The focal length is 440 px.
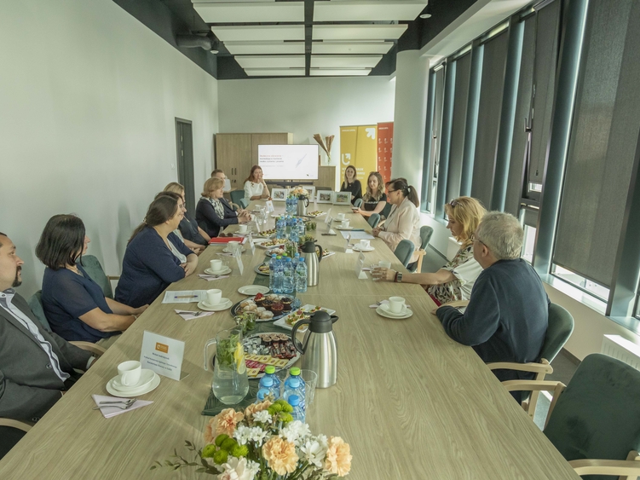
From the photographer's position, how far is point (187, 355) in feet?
5.79

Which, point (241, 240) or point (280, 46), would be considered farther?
point (280, 46)

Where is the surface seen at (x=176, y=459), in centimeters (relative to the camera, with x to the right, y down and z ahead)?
(-39, 60, 117)

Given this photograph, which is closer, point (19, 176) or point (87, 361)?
point (87, 361)

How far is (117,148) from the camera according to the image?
501cm

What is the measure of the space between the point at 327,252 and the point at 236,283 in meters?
1.09

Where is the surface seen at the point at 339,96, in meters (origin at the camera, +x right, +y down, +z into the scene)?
(0.44, -3.45, 10.63)

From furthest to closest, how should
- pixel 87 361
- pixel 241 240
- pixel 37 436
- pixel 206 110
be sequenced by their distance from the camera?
pixel 206 110
pixel 241 240
pixel 87 361
pixel 37 436

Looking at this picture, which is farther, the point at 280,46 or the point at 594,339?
the point at 280,46

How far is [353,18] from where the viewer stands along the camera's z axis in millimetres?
5258

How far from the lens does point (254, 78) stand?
412 inches

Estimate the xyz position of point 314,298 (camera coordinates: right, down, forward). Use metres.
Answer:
(-0.04, 0.34, 2.51)

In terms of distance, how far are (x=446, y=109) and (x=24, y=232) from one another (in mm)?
6791

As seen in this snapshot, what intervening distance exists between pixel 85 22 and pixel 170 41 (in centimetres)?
299

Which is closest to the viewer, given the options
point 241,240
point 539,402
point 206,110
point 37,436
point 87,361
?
point 37,436

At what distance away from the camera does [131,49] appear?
17.9 ft

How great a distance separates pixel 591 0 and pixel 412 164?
171 inches

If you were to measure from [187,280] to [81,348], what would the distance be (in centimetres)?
80

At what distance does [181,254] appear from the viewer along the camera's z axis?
137 inches

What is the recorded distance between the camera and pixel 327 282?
9.34 feet

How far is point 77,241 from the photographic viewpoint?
87.9 inches

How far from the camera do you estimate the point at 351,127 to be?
10.5 metres

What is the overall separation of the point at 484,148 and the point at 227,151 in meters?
6.27
